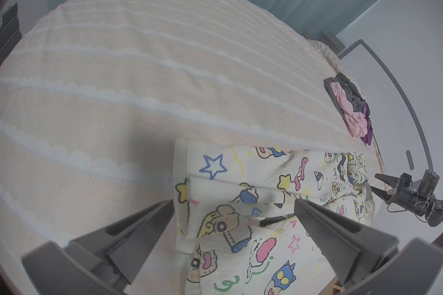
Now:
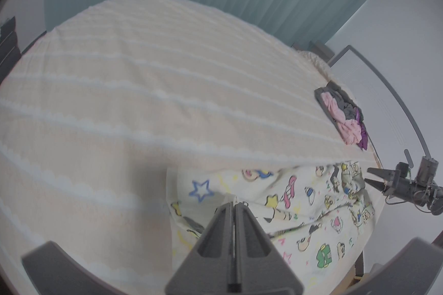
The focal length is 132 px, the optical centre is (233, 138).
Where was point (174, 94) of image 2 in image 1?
[185, 64]
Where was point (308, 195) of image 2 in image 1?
[317, 180]
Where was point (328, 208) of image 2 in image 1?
[336, 195]
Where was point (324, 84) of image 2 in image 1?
[333, 75]
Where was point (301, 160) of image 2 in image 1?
[310, 144]
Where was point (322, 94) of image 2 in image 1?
[332, 84]
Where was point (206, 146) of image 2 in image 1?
[217, 119]
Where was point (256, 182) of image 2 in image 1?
[269, 160]
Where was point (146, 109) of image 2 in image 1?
[155, 77]
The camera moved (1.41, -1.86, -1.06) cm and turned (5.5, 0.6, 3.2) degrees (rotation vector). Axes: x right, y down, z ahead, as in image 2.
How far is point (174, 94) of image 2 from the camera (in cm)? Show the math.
Match in image 1: (185, 64)
Lens distortion: too large to triangulate
Depth by eye ≈ 19.6 cm
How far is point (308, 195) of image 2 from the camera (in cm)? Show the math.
Match in image 1: (317, 180)
Lens distortion: too large to triangulate
Depth by eye ≈ 20.2 cm
